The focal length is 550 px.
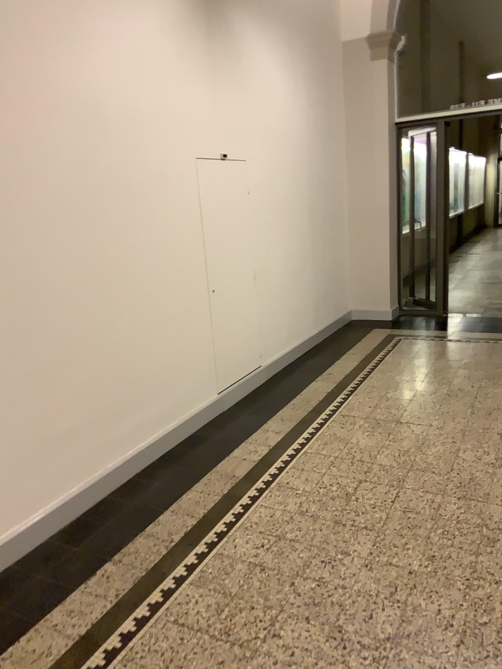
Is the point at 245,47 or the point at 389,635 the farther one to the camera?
the point at 245,47

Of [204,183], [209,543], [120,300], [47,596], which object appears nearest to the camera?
[47,596]

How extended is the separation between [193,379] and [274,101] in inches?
95.9

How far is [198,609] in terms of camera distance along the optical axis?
2033 mm

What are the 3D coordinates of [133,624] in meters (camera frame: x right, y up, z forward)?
(-0.42, -1.06, 1.98)

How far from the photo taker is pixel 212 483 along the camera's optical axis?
116 inches

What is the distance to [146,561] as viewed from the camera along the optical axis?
2.32 meters

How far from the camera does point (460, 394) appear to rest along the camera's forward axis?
389 cm

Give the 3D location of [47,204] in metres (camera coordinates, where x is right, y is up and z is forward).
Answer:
(-0.92, 0.56, 2.52)

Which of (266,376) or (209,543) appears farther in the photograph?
(266,376)

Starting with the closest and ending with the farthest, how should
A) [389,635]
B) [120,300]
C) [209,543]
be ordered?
[389,635] → [209,543] → [120,300]

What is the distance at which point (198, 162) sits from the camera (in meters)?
3.61

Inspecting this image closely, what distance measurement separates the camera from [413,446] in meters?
3.19

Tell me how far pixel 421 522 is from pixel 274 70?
3.69 m

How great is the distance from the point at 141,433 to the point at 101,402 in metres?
0.43

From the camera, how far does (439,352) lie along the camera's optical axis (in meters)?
4.82

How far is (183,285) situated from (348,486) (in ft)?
5.21

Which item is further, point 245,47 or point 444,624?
point 245,47

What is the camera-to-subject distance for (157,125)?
3.19 m

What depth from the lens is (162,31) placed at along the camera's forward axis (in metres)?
3.19

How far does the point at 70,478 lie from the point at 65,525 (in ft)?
0.72

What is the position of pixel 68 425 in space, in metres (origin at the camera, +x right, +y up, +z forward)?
(-0.89, -0.48, 2.70)

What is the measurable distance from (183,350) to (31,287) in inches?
50.1
